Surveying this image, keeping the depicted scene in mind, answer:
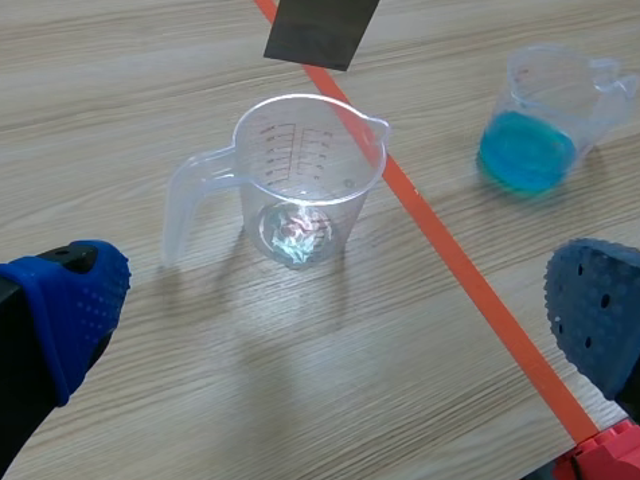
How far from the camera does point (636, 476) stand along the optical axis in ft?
0.911

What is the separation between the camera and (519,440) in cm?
32.3

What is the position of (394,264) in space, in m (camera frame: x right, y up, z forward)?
(0.054, -0.018, 0.387)

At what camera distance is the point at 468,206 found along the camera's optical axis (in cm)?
43.3

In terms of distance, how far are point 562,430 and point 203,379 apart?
223 millimetres

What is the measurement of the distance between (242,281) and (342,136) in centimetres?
11.9

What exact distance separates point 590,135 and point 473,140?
0.107 metres

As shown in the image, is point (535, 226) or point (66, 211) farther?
point (535, 226)

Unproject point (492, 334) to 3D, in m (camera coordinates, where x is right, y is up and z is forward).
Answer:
(0.117, -0.064, 0.365)

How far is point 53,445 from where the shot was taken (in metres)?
0.280

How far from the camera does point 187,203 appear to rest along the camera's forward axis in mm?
326

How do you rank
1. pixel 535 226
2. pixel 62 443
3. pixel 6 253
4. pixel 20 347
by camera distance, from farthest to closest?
1. pixel 535 226
2. pixel 6 253
3. pixel 62 443
4. pixel 20 347

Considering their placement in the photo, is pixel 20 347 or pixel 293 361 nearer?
pixel 20 347

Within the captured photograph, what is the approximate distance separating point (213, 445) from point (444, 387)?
0.146 m

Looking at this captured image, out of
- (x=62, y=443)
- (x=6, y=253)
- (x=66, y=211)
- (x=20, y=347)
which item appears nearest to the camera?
(x=20, y=347)

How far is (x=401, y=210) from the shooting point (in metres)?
0.419

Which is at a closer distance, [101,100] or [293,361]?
[293,361]

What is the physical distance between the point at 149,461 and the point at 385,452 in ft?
0.436

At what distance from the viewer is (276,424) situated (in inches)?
12.06

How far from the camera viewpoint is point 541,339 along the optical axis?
367 mm

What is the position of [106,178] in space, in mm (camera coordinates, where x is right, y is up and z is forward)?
(-162, 47, 394)

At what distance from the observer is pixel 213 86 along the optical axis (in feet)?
1.556

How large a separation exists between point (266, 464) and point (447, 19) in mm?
518
